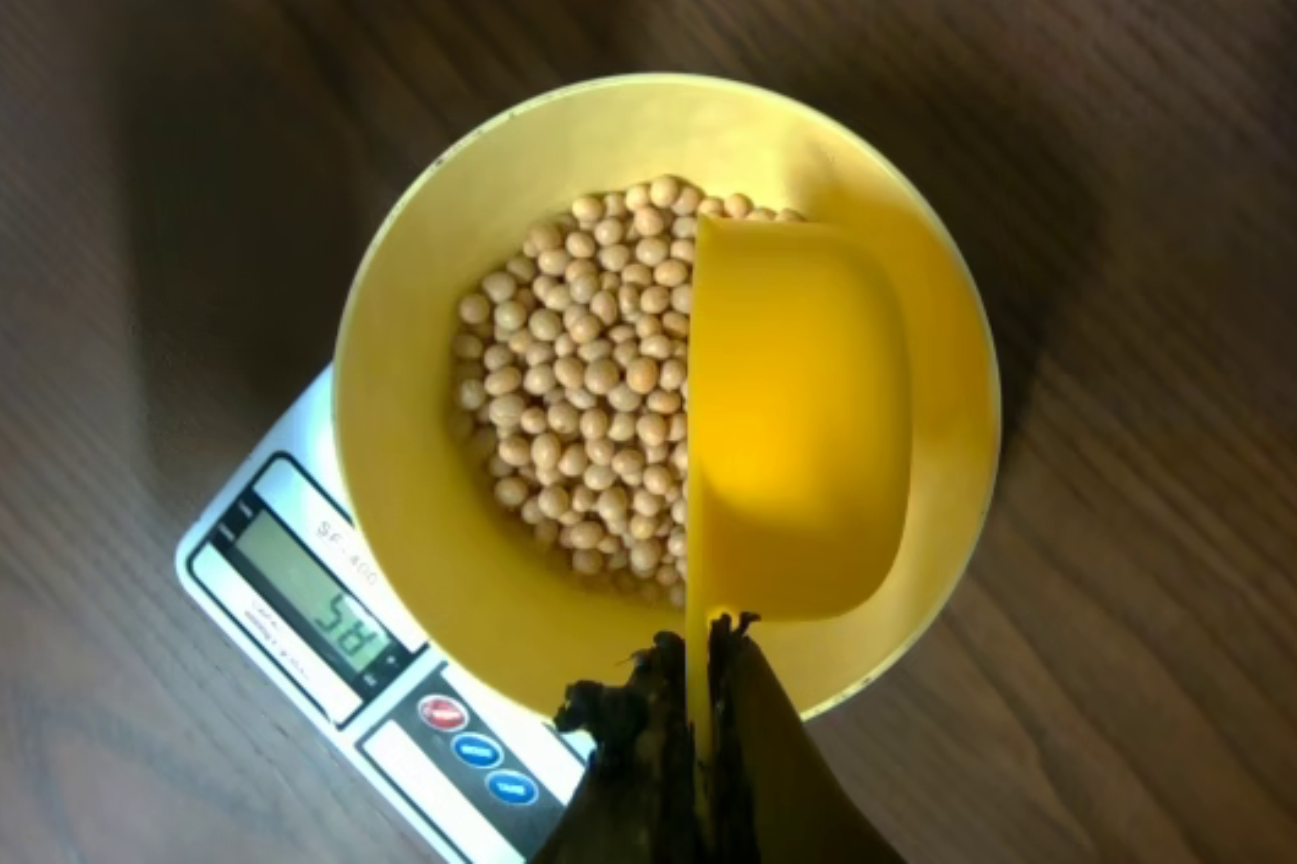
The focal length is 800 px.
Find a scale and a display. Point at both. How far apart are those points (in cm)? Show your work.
Scale: pixel (463, 757), depth ≈ 22.7 cm
Display: pixel (299, 578), depth ≈ 22.5 cm
Difference in the image plane ≈ 6.9 cm
Depth difference = 22.7 - 22.5 = 0.2 cm
Straight-line distance = √(difference in the image plane² + depth difference²) = √(6.9² + 0.2²) = 6.9 cm
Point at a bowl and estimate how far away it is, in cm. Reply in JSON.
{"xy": [532, 632], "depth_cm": 16.6}
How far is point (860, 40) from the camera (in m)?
0.205
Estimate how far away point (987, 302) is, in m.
0.210
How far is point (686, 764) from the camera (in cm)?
7.0
